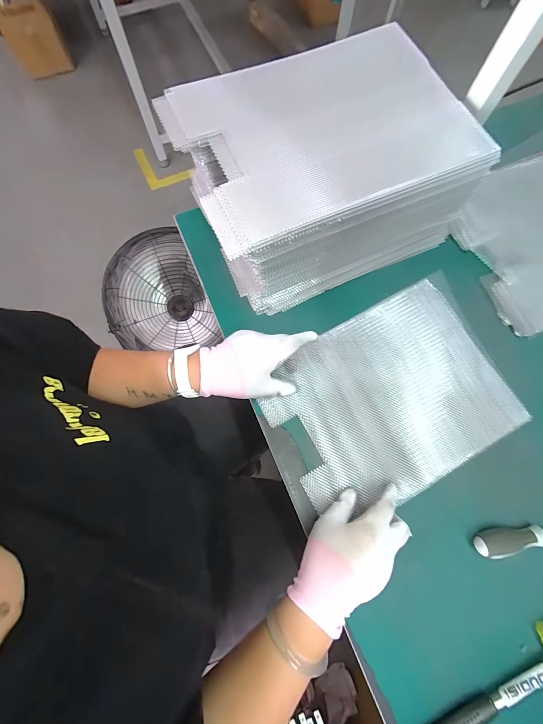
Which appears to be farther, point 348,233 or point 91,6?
point 91,6

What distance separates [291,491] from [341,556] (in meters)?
0.099

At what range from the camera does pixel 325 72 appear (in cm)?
38.9

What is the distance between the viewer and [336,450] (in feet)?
1.371

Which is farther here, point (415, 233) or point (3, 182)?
point (3, 182)

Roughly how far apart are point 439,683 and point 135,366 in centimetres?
53.0

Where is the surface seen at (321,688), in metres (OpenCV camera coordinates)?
(0.149, 0.978, 0.901)

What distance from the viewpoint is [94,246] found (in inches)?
69.48

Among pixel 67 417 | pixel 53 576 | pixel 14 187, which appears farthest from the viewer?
pixel 14 187

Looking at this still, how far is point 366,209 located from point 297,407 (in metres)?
0.262

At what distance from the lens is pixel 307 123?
1.346 feet

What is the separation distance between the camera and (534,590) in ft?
1.244

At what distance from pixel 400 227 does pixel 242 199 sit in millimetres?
230

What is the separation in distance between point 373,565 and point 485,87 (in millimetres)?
586

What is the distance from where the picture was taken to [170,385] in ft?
1.246

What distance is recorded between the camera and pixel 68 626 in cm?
19.3

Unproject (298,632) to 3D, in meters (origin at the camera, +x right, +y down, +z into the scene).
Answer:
(0.027, 0.271, 0.301)

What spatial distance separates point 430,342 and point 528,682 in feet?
1.312

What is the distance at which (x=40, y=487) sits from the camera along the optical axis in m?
0.215

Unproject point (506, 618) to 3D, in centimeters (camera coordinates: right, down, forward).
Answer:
(29.1, 31.8, 37.3)

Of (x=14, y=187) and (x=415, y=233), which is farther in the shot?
(x=14, y=187)

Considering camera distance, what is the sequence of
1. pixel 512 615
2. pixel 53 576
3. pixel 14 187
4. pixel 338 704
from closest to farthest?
pixel 53 576, pixel 512 615, pixel 338 704, pixel 14 187

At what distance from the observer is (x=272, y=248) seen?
1.108 feet
